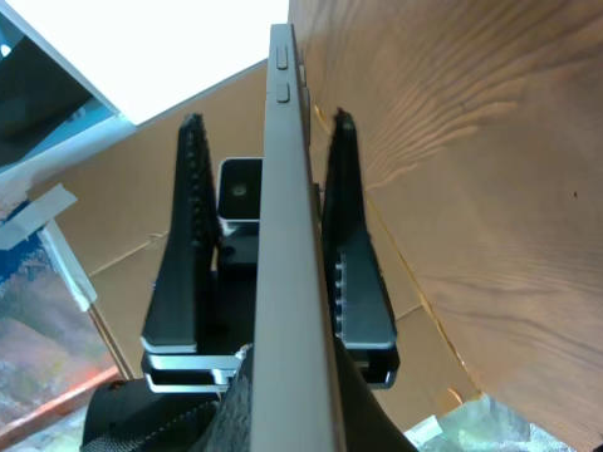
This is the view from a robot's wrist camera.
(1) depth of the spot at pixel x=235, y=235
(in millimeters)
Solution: approx. 199 millimeters
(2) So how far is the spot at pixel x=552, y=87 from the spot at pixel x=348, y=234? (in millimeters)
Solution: approx. 257 millimeters
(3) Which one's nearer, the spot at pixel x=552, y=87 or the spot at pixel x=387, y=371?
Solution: the spot at pixel x=387, y=371
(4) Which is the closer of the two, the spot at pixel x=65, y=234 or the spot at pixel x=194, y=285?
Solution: the spot at pixel x=194, y=285
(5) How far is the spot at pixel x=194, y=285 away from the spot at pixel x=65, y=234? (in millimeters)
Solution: approx. 799 millimeters
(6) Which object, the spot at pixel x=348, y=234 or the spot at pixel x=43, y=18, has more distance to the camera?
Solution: the spot at pixel x=43, y=18
